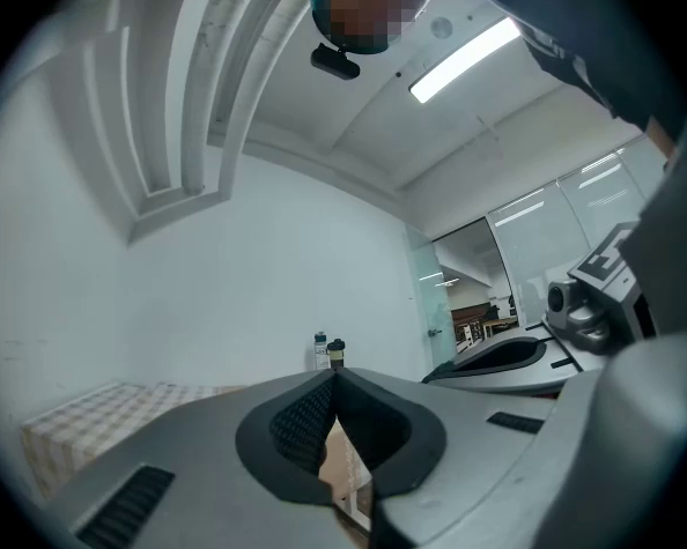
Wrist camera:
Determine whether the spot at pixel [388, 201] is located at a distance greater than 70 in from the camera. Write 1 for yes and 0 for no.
1
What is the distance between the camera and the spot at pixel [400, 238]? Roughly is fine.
about 2.32 m
